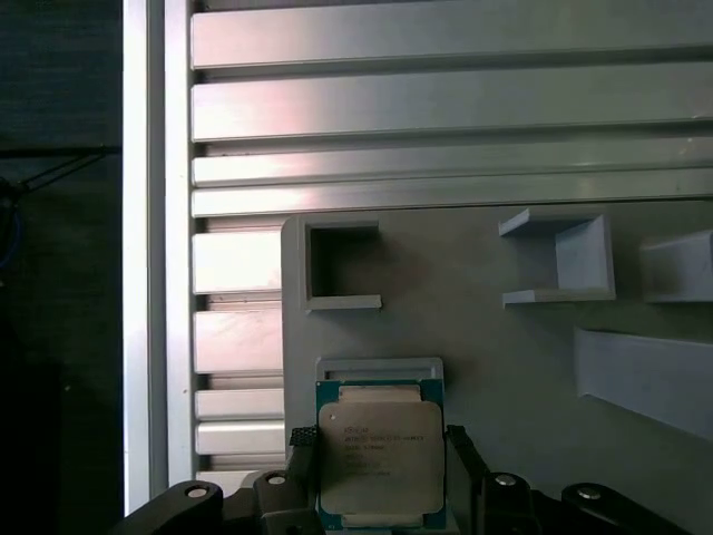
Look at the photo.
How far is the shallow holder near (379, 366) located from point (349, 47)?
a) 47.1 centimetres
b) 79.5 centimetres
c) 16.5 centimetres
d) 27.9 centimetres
c) 16.5 centimetres
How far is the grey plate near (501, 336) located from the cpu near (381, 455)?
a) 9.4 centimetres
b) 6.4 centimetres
a) 9.4 centimetres
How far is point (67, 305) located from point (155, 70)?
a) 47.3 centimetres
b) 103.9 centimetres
b) 103.9 centimetres
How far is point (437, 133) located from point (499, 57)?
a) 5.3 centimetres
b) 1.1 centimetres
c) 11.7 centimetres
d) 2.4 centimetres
a) 5.3 centimetres
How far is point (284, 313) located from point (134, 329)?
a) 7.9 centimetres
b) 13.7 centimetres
a) 7.9 centimetres
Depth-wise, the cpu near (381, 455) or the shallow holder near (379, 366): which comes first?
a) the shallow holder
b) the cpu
b) the cpu
